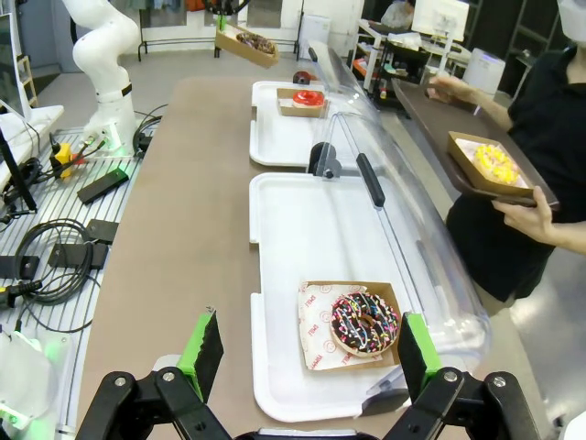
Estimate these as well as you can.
Determine whether the spot at pixel (243, 232) is positioned at a distance of less than 120 centimetres from the camera. Answer yes or no.
=> Yes.
Determine whether the sprinkled donut seen at (365, 323) is positioned at a distance of less than 20 centimetres from the camera. Answer yes or no.
=> No.
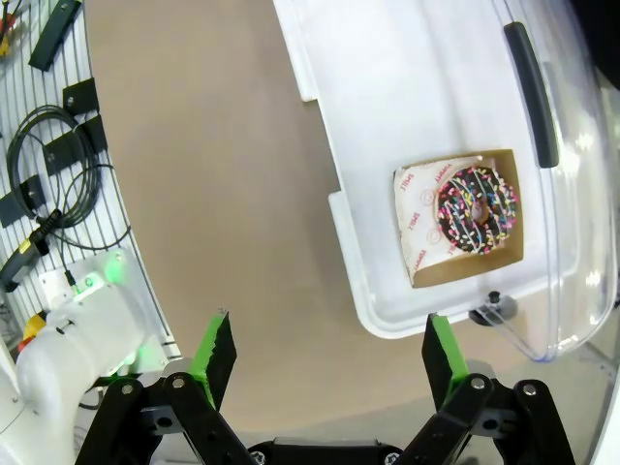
Determine whether the sprinkled chocolate donut seen at (478, 210) is positioned at a distance of less than 79 centimetres from the camera. Answer yes or no.
=> Yes.
Determine whether the spot at pixel (375, 387) is positioned at a distance of less than 50 centimetres from the camera. Answer yes or no.
=> Yes.
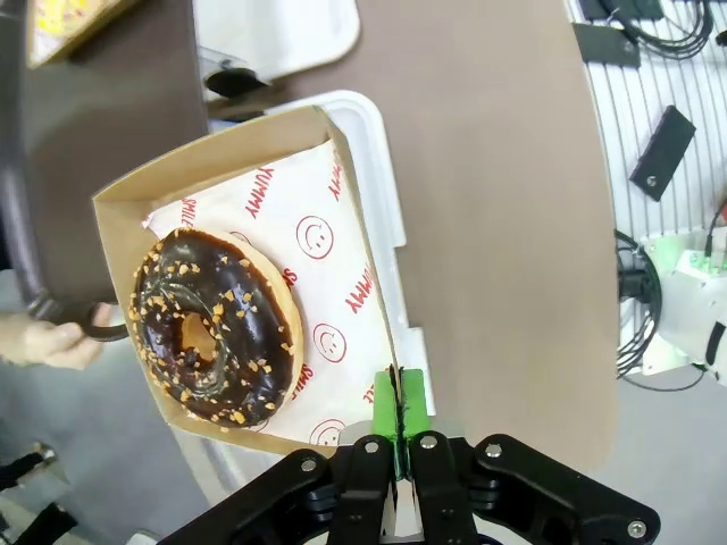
Determine whether the spot at pixel (258, 19) is positioned at a distance of less than 20 centimetres from the camera. Answer yes or no.
=> No.
Determine whether the spot at pixel (495, 276) is positioned at a distance of less than 29 centimetres from the camera. Answer yes or no.
=> No.
